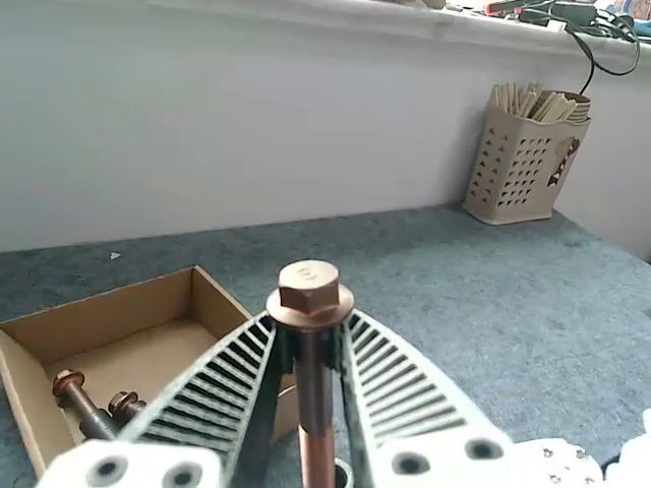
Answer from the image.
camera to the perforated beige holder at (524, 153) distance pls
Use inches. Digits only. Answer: 23.9
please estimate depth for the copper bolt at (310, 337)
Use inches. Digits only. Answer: 4.5
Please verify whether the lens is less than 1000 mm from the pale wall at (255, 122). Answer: yes
